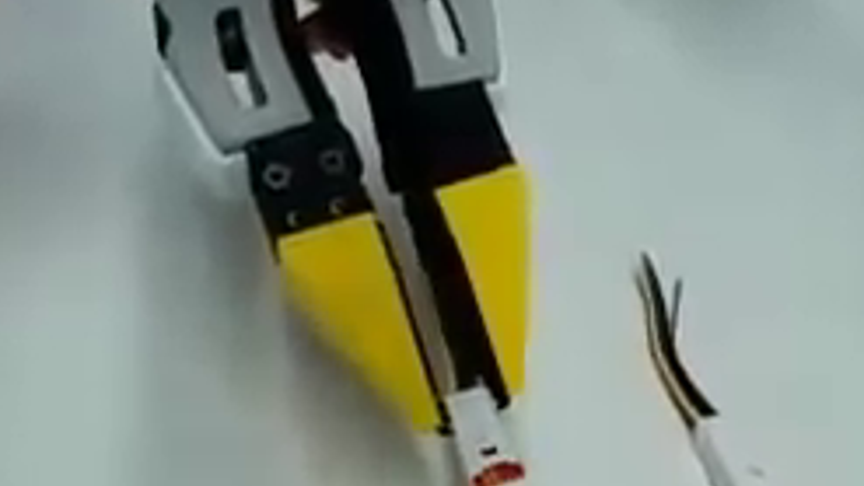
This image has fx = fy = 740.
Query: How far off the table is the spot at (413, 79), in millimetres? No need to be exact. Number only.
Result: 80
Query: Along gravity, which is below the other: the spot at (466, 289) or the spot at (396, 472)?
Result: spot at (396, 472)
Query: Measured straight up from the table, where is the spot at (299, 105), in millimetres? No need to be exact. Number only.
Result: 77
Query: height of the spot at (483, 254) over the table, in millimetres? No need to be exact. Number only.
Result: 53
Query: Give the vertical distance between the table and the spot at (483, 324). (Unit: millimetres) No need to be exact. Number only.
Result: 42
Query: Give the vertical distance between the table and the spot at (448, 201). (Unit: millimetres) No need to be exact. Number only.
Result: 62
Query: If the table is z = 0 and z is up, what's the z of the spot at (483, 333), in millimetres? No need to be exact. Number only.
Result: 40
